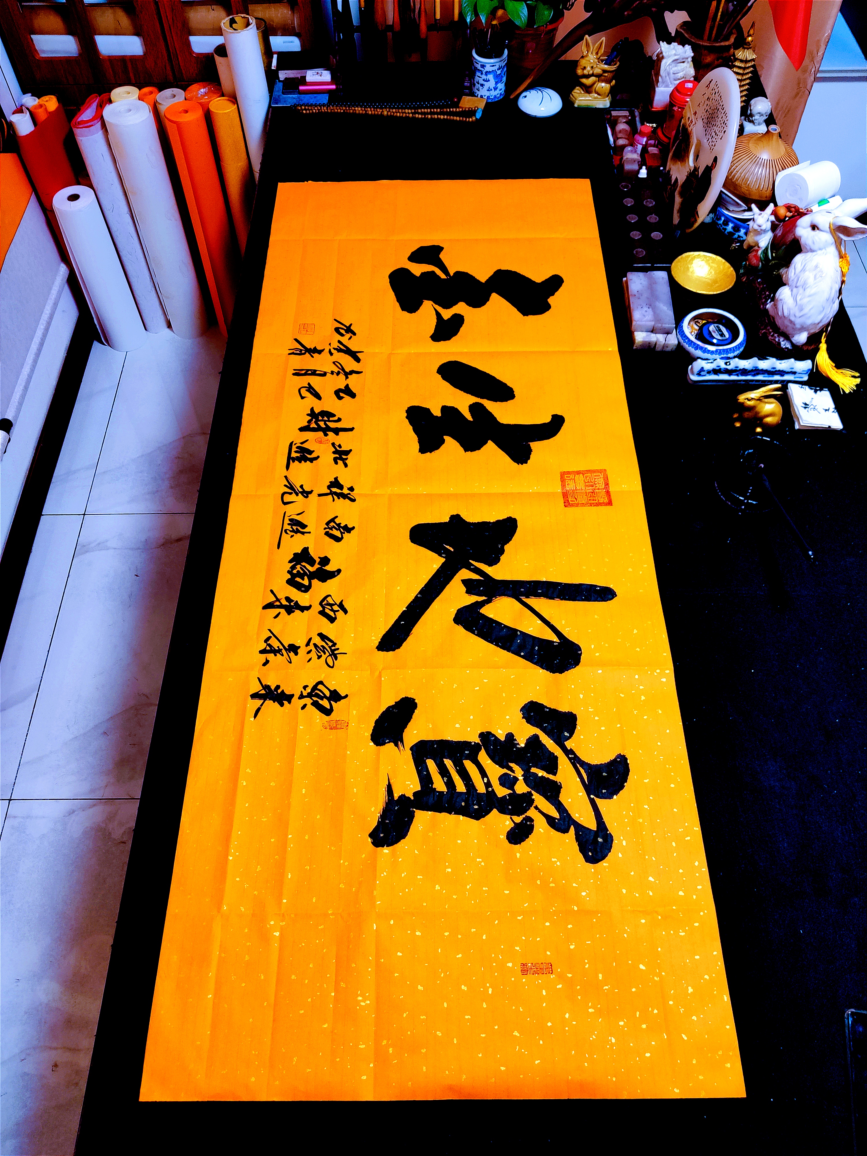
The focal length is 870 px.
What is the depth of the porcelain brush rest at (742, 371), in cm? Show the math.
Opposite edges: (687, 371), (811, 368)
True span: about 23.2 cm
Apparent span = sqrt((811 - 687)^2 + (371 - 368)^2) = 124 px
Depth = focal length * true span / apparent span = 870 * 23.2 / 124 = 162.8 cm
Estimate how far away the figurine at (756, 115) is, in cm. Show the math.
Opposite edges: (760, 96), (752, 133)
True span: about 8.6 cm
Apparent span = sqrt((760 - 752)^2 + (133 - 96)^2) = 38 px
Depth = focal length * true span / apparent span = 870 * 8.6 / 38 = 196.9 cm
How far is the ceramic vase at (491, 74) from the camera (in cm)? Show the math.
Opposite edges: (506, 48), (475, 96)
True span: about 14.0 cm
Apparent span = sqrt((506 - 475)^2 + (96 - 48)^2) = 57 px
Depth = focal length * true span / apparent span = 870 * 14.0 / 57 = 213.7 cm
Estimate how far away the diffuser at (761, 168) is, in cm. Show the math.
Opposite edges: (730, 163), (798, 163)
True span: about 14.7 cm
Apparent span = 798 - 730 = 68 px
Depth = focal length * true span / apparent span = 870 * 14.7 / 68 = 188.1 cm
